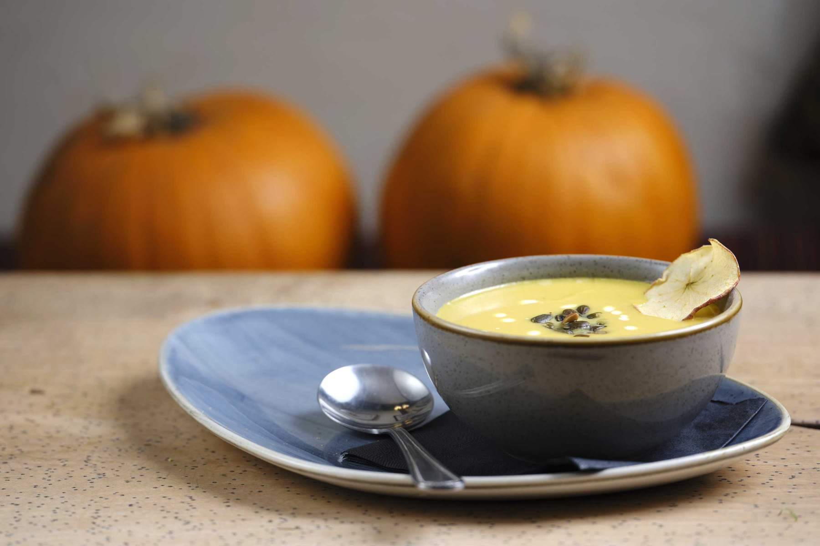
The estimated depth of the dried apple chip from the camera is 56.4 centimeters.
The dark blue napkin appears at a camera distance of 54.1 centimeters.
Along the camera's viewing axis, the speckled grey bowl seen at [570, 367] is 50.6 centimeters out.
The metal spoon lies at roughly 58.4 centimeters from the camera.
